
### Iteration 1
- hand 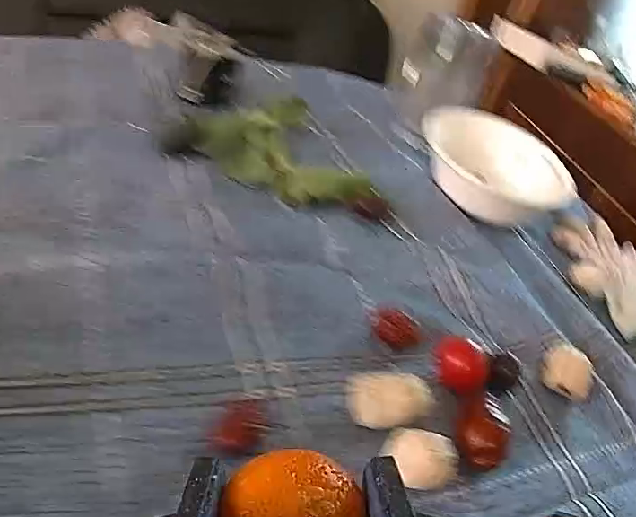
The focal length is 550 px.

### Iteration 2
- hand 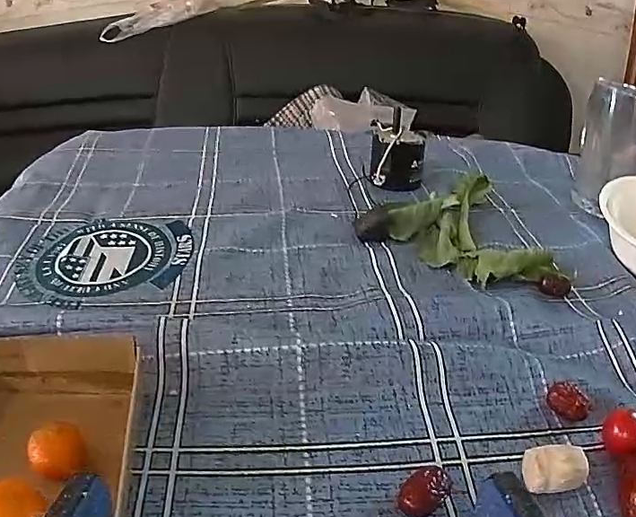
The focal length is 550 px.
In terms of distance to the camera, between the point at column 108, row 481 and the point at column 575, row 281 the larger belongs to the point at column 575, row 281.
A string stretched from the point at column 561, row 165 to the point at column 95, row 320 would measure fifty-nine centimetres.
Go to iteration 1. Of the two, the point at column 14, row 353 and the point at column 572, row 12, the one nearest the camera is the point at column 14, row 353.
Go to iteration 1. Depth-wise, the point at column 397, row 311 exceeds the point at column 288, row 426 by seven centimetres.
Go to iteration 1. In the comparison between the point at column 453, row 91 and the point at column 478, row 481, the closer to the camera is the point at column 478, row 481.
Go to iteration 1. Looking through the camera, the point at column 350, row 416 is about twenty-six centimetres away.
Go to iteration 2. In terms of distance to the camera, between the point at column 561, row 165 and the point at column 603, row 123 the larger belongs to the point at column 561, row 165.
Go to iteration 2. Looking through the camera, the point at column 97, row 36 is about one hundred thirty centimetres away.
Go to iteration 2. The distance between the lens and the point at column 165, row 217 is fifty-one centimetres.
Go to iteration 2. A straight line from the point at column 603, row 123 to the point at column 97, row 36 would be one hundred twenty-five centimetres long.
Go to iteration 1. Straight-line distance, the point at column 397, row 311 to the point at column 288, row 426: eleven centimetres.
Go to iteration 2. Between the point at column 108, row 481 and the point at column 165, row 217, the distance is thirty centimetres.
